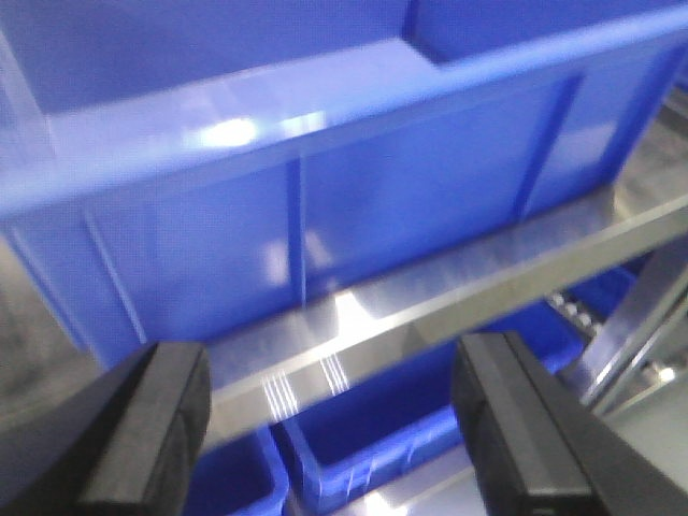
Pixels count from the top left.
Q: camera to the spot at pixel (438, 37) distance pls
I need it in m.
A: ~0.590 m.
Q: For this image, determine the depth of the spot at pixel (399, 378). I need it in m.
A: ~0.892 m.
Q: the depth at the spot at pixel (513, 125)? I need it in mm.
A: ~347 mm.
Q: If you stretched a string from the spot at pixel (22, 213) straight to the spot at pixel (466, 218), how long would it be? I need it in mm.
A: ~289 mm.
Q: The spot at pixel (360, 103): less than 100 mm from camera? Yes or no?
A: No.
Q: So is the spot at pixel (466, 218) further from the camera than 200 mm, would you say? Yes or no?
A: Yes.
